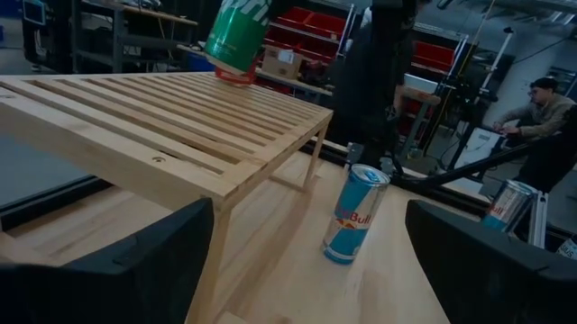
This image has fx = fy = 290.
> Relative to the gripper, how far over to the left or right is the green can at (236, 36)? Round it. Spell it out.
Eight centimetres left.
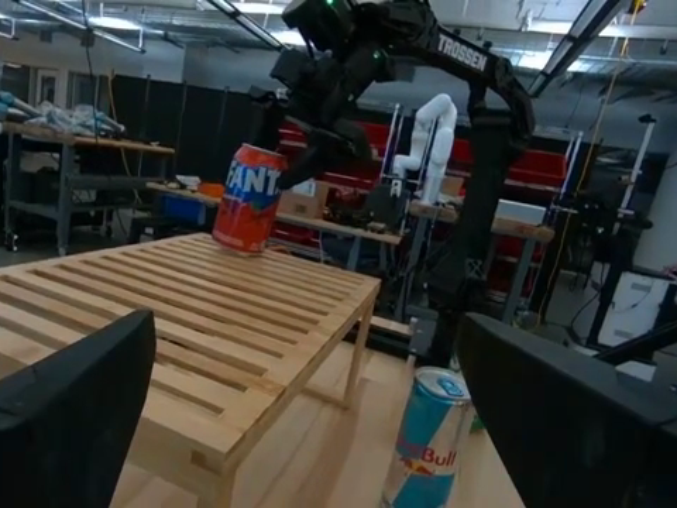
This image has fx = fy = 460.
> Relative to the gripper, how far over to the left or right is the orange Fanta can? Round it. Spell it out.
Four centimetres left.
